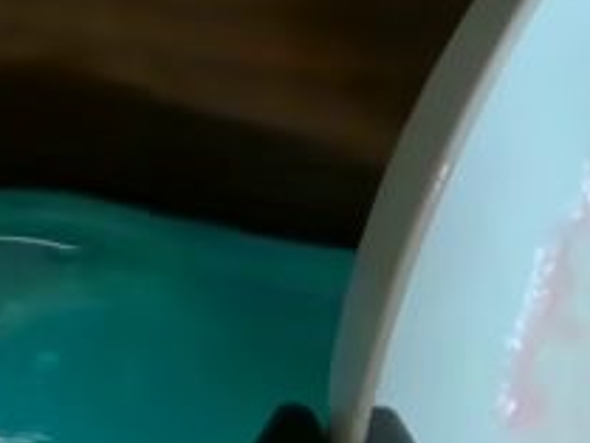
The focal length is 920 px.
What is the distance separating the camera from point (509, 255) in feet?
0.35

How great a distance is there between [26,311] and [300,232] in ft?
0.19

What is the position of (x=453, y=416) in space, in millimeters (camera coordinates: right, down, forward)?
(19, 23, 112)

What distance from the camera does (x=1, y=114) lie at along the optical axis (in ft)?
0.55

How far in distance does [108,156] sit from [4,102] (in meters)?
0.02

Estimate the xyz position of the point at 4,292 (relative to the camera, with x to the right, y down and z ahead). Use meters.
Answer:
(-0.055, 0.013, 0.179)

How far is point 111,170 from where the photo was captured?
0.18m

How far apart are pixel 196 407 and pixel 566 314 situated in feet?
0.36

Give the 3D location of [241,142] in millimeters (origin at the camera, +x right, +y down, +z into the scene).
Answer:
(-11, -16, 186)

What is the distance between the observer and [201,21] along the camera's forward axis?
0.17 m

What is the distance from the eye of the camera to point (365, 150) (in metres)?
0.20

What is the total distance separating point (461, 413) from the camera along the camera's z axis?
112mm

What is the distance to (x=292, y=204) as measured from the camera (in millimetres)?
195

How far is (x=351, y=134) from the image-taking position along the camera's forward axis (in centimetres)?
19.3

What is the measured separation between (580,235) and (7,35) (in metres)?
0.11

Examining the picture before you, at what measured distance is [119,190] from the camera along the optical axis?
18.1 centimetres

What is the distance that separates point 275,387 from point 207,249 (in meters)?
0.04
